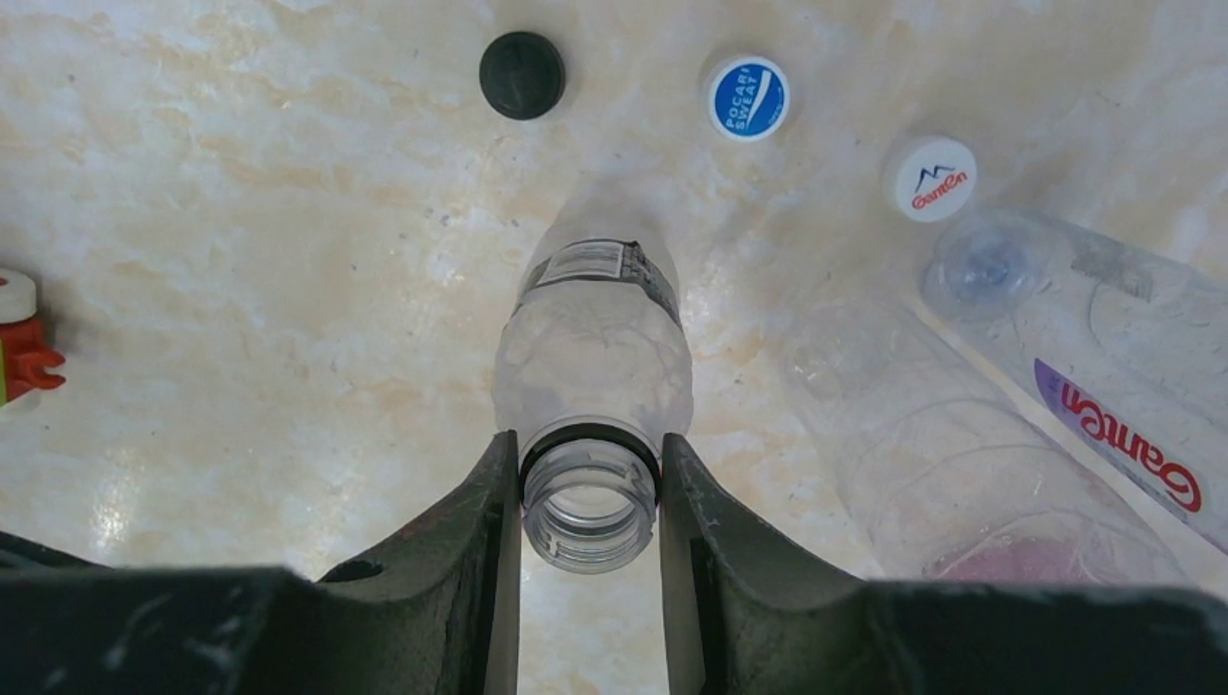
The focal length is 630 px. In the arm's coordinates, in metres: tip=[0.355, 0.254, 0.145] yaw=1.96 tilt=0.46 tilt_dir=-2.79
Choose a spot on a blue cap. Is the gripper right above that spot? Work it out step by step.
Blue cap: pixel (749, 96)
Going straight down, the gripper lands at: (597, 437)
Offset right in the image ~ 0.053 m
Offset up in the image ~ 0.074 m
Image right, in the arm's axes = (cos(yaw), sin(yaw)) = (cos(1.96), sin(1.96)) = (-0.379, 0.925)
Image up, in the arm's axes = (-sin(yaw), cos(yaw)) = (-0.925, -0.379)
Move = offset right * image right + offset up * image up = 0.053 * (-0.379, 0.925) + 0.074 * (-0.925, -0.379) = (-0.089, 0.021) m
Goal = tip + move = (0.355, 0.254) + (-0.089, 0.021) = (0.266, 0.275) m
Length of the move = sqrt((-0.089)**2 + 0.021**2) = 0.091 m
Lined up (within 0.02 m)? 0.091 >= 0.02, so no
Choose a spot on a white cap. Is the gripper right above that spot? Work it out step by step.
White cap: pixel (931, 177)
Going straight down, the gripper lands at: (597, 437)
Offset right in the image ~ 0.125 m
Offset up in the image ~ 0.047 m
Image right, in the arm's axes = (cos(yaw), sin(yaw)) = (cos(1.96), sin(1.96)) = (-0.379, 0.925)
Image up, in the arm's axes = (-sin(yaw), cos(yaw)) = (-0.925, -0.379)
Move = offset right * image right + offset up * image up = 0.125 * (-0.379, 0.925) + 0.047 * (-0.925, -0.379) = (-0.091, 0.098) m
Goal = tip + move = (0.355, 0.254) + (-0.091, 0.098) = (0.264, 0.352) m
Length of the move = sqrt((-0.091)**2 + 0.098**2) = 0.134 m
Lined up (within 0.02 m)? 0.134 >= 0.02, so no
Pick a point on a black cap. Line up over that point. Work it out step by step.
Black cap: pixel (522, 74)
Going straight down, the gripper lands at: (597, 437)
Offset right in the image ~ -0.027 m
Offset up in the image ~ 0.080 m
Image right, in the arm's axes = (cos(yaw), sin(yaw)) = (cos(1.96), sin(1.96)) = (-0.379, 0.925)
Image up, in the arm's axes = (-sin(yaw), cos(yaw)) = (-0.925, -0.379)
Move = offset right * image right + offset up * image up = -0.027 * (-0.379, 0.925) + 0.080 * (-0.925, -0.379) = (-0.064, -0.055) m
Goal = tip + move = (0.355, 0.254) + (-0.064, -0.055) = (0.291, 0.199) m
Length of the move = sqrt((-0.064)**2 + (-0.055)**2) = 0.084 m
Already lined up (within 0.02 m)? 0.084 >= 0.02, so no
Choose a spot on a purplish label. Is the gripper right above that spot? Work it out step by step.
Purplish label: pixel (1123, 435)
Going straight down, the gripper lands at: (597, 437)
Offset right in the image ~ 0.134 m
Offset up in the image ~ -0.003 m
Image right, in the arm's axes = (cos(yaw), sin(yaw)) = (cos(1.96), sin(1.96)) = (-0.379, 0.925)
Image up, in the arm's axes = (-sin(yaw), cos(yaw)) = (-0.925, -0.379)
Move = offset right * image right + offset up * image up = 0.134 * (-0.379, 0.925) + (-0.003) * (-0.925, -0.379) = (-0.048, 0.125) m
Goal = tip + move = (0.355, 0.254) + (-0.048, 0.125) = (0.307, 0.379) m
Length of the move = sqrt((-0.048)**2 + 0.125**2) = 0.134 m
Lined up (within 0.02 m)? 0.134 >= 0.02, so no
